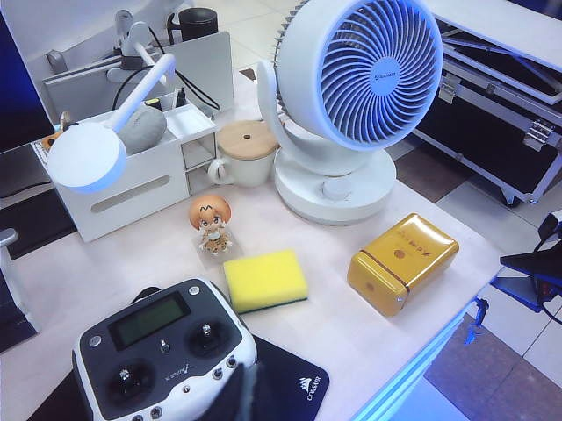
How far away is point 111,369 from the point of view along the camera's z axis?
1.363 feet

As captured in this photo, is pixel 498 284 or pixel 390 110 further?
pixel 498 284

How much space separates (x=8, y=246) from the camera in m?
0.584

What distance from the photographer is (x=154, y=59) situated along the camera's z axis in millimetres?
661

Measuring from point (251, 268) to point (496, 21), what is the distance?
1.752 meters

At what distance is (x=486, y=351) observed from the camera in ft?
4.443

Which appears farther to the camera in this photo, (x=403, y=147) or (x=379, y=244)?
(x=403, y=147)

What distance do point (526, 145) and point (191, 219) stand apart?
154.3 centimetres

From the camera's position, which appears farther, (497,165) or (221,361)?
(497,165)

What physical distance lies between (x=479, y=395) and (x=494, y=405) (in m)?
0.049

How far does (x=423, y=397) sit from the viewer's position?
1237 mm

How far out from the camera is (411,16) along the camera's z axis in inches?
18.75

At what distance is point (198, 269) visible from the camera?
0.573 metres

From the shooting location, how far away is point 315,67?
0.455 m

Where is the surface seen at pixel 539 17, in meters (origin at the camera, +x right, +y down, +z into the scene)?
(1.125, -0.874, 1.783)

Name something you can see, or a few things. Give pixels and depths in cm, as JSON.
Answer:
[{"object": "desk", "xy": [351, 337], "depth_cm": 51.2}]

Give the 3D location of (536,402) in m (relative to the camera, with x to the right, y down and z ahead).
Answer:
(0.775, 0.596, 1.243)

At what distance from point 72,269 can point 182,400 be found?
0.929 ft
